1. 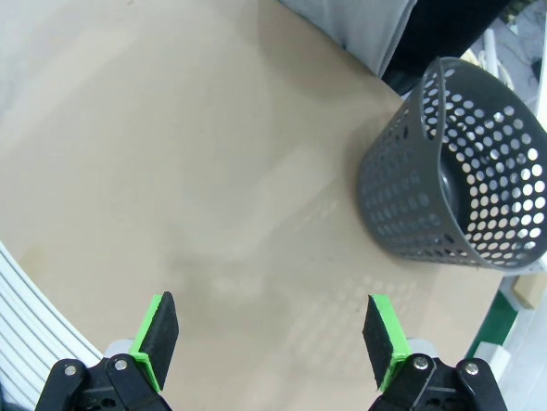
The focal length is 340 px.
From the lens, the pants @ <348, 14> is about 44 centimetres away.
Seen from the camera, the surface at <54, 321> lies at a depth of 35 centimetres.
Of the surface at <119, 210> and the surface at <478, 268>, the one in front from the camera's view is the surface at <119, 210>.
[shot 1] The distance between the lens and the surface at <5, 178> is 37 centimetres.
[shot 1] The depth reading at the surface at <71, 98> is 41 centimetres.
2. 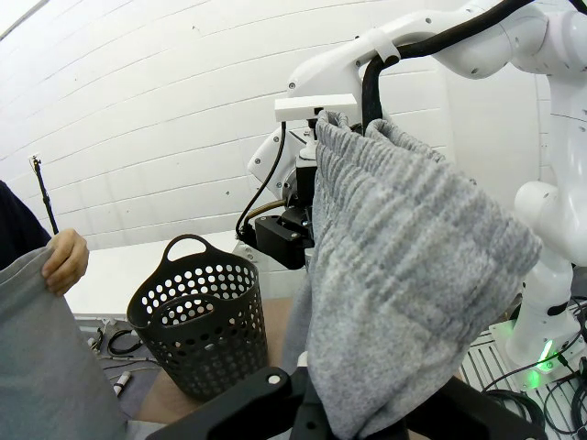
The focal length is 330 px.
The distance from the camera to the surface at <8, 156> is 176 centimetres.
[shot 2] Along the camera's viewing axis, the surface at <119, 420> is 46 centimetres out.
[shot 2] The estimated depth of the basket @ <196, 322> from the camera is 44 centimetres.
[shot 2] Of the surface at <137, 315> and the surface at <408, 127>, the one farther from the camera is the surface at <408, 127>.
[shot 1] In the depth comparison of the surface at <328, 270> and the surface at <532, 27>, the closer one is the surface at <328, 270>.
